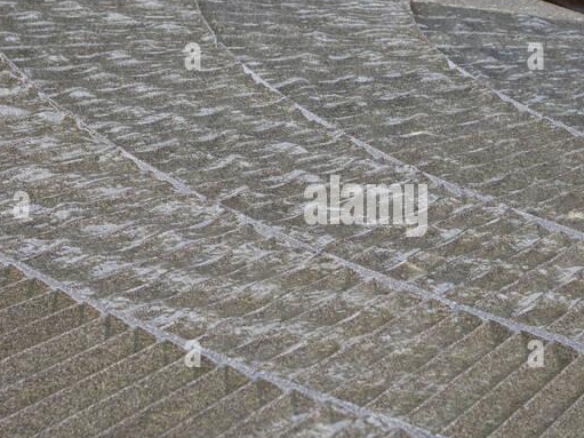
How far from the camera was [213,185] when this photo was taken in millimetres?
7353

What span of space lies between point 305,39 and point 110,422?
5.14 metres

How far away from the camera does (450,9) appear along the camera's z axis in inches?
422

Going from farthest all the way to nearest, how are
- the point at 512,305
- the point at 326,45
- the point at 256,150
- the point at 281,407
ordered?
1. the point at 326,45
2. the point at 256,150
3. the point at 512,305
4. the point at 281,407

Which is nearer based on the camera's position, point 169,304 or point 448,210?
point 169,304

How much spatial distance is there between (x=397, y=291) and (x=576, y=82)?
12.3ft

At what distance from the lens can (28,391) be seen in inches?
207

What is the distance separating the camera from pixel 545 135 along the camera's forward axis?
8.52 metres

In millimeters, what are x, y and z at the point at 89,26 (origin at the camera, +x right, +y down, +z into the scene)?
(-1389, -1321, 9300)

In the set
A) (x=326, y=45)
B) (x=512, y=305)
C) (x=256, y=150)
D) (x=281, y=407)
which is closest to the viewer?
(x=281, y=407)

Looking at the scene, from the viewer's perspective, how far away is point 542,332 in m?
6.04

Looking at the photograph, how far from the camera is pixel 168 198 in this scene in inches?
275

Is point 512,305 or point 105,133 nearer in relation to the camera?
point 512,305

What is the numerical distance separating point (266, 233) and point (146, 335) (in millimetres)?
1212

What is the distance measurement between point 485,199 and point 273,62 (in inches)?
96.9

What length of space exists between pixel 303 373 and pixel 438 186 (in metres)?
2.29

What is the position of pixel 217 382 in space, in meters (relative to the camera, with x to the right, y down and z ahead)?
(-0.30, 0.67, 5.44)

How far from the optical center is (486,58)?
32.2 ft

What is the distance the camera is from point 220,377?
5.47 meters

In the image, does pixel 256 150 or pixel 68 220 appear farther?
pixel 256 150

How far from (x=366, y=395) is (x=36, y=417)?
4.41ft

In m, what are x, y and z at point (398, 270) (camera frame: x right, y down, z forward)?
(0.53, 0.26, 6.60)

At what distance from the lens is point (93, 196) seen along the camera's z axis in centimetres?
689
